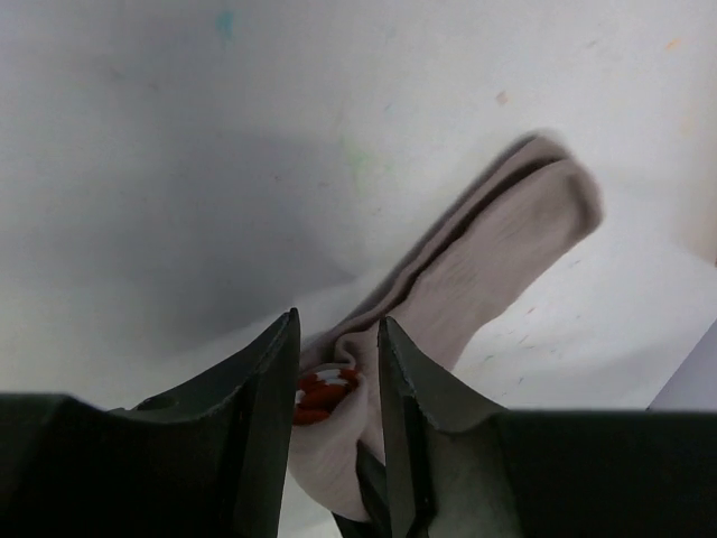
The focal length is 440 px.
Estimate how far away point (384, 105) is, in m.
0.139
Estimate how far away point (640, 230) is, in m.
0.296
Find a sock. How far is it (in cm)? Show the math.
Position in the image: (536, 206)
Opposite edges: (298, 482), (561, 148)
Span in the image = √((561 - 298)² + (482 - 148)²) = 425 px
Real span ≈ 18.2 cm
Distance from the camera = focal length × real span / span in the image = 440 × 18.2 / 425 = 18.8 cm
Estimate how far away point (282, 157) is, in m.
0.129
